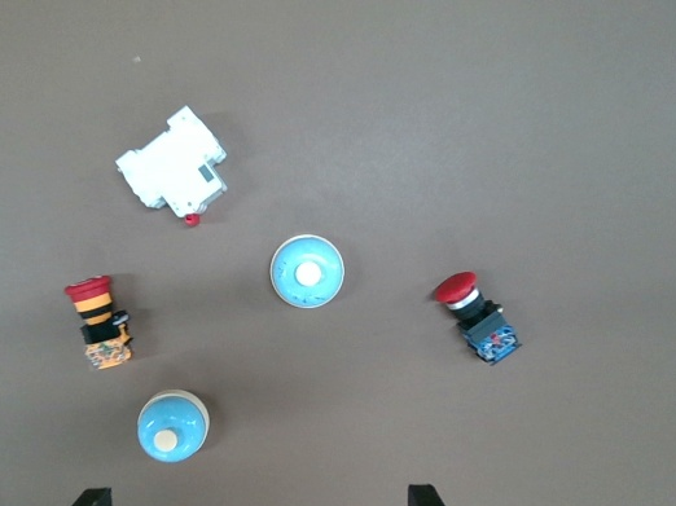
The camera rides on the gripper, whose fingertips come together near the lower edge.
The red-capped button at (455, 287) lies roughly 0.311m from the fingertips.
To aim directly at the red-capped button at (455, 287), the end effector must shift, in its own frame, up.
